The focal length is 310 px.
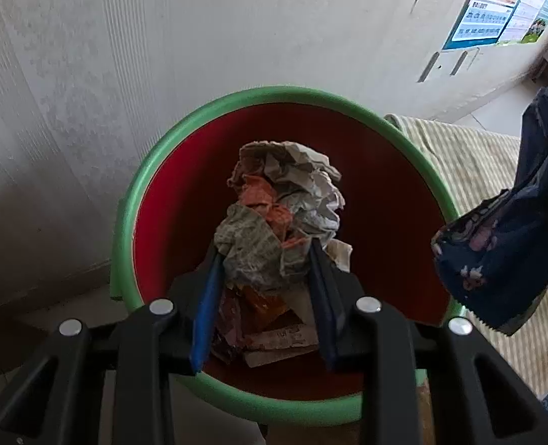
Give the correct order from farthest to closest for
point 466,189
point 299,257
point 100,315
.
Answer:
point 100,315, point 466,189, point 299,257

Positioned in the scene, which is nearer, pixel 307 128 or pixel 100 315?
pixel 307 128

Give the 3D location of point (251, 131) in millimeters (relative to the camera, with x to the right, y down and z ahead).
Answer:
(-19, -78, 259)

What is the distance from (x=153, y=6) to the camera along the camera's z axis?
19.6cm

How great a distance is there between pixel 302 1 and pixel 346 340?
1.071 ft

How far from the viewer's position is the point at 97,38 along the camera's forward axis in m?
0.193

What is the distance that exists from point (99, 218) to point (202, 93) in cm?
24.5

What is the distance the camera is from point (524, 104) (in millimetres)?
1282

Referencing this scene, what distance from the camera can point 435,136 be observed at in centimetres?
29.1

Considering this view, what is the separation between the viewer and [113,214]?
0.418m

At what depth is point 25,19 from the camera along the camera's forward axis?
0.137m

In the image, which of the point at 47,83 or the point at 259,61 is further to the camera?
the point at 259,61

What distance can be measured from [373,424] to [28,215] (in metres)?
0.430

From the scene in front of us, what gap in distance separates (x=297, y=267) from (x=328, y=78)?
0.387 m

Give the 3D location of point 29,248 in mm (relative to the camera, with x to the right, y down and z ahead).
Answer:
(-370, 58, 366)

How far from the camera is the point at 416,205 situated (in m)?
0.234

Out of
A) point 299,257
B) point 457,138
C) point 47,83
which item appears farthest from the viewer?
point 457,138

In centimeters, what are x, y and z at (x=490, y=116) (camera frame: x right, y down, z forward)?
(101.9, -44.6, 112.6)

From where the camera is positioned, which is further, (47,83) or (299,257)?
(47,83)

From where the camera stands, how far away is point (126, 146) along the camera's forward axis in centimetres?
32.2

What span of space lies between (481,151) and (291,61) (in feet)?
0.850

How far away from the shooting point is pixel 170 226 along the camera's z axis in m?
0.256

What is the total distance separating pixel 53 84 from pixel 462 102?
3.878 ft
